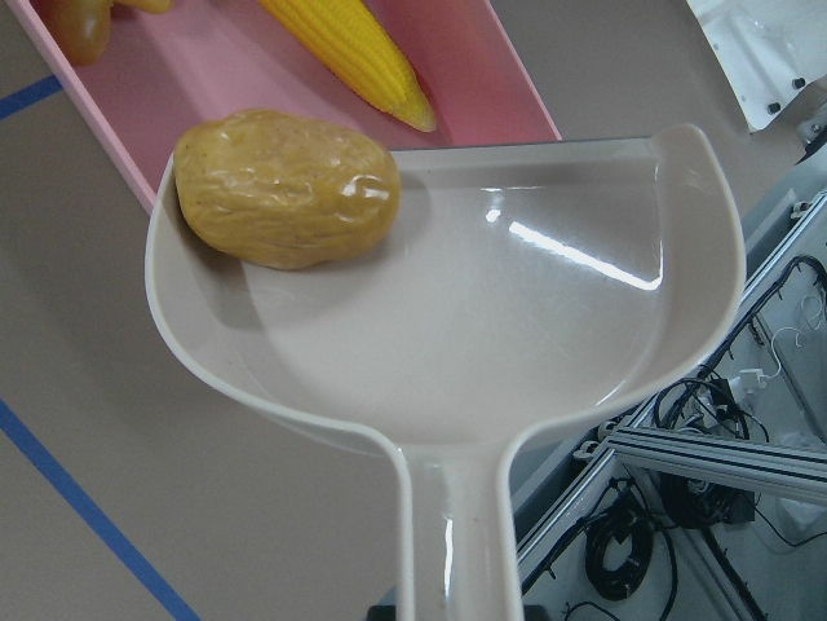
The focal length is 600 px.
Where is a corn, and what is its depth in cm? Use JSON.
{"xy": [340, 31], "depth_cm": 40.2}
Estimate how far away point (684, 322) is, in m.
0.225
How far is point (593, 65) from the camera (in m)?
0.548
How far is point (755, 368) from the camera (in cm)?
176.7
